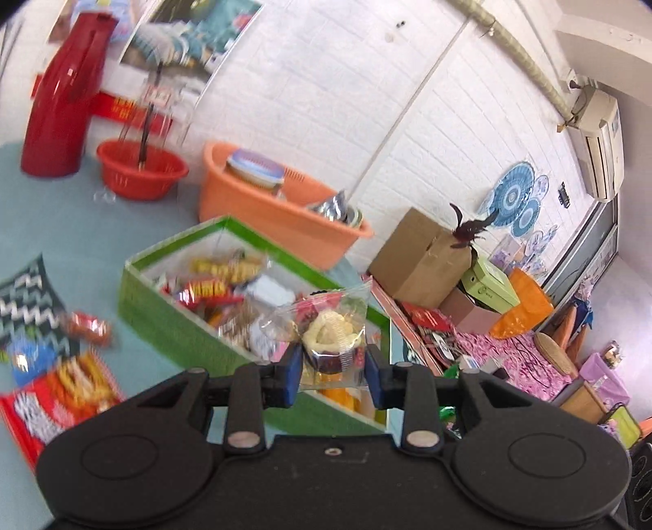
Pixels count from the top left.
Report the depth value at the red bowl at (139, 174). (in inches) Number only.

14.9

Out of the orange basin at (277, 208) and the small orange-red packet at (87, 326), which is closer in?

small orange-red packet

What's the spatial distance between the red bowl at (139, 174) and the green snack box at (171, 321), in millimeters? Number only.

293

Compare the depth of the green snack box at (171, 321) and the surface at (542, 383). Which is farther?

surface at (542, 383)

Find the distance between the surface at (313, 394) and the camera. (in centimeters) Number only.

23.5

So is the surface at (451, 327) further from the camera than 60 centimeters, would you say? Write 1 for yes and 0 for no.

1

